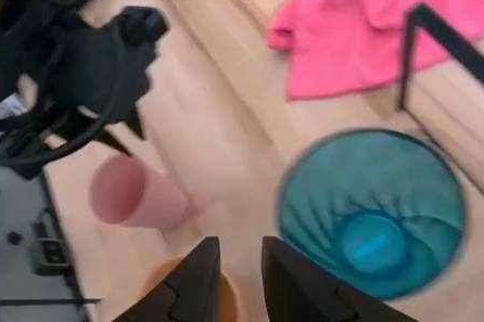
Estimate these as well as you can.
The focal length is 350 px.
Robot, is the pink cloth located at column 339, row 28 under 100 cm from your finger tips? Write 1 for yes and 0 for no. 1
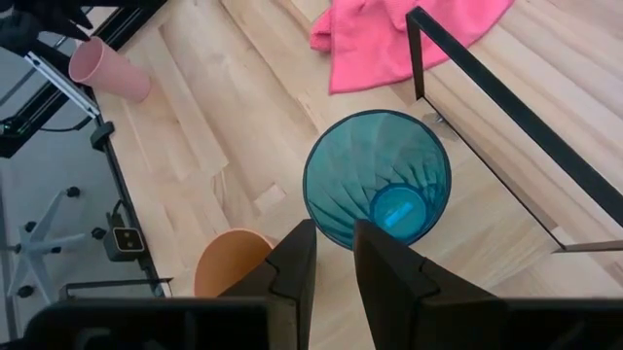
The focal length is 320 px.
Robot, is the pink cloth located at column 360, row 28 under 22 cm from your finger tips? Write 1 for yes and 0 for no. 0
